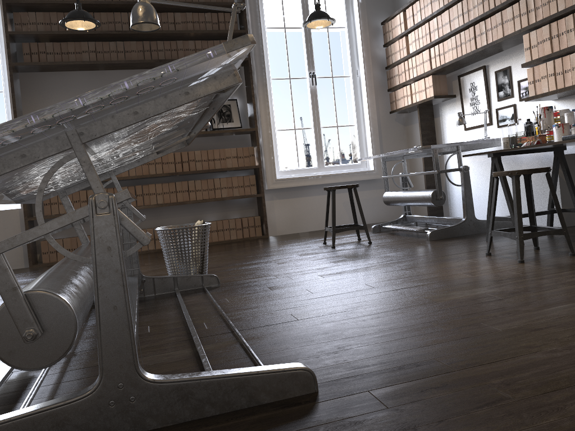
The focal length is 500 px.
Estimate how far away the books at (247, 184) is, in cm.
575.8
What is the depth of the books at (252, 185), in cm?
577.4
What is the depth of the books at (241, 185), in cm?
573.8
